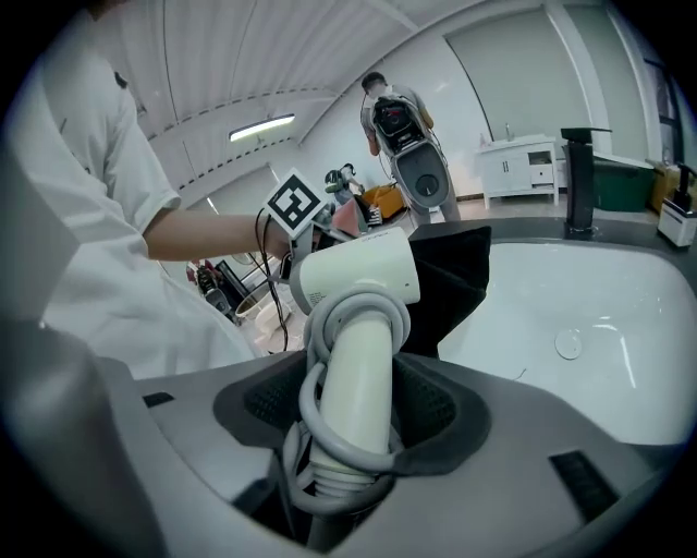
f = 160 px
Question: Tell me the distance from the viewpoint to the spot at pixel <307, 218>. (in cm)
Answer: roughly 19.4 cm

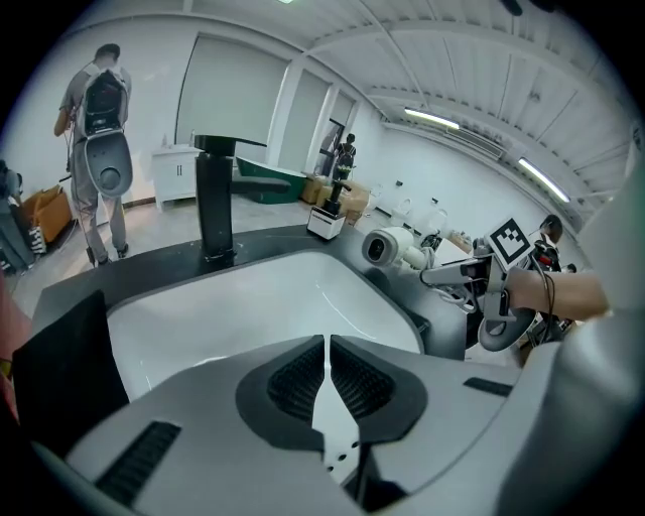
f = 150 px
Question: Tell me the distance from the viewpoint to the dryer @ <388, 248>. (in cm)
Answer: roughly 24.9 cm

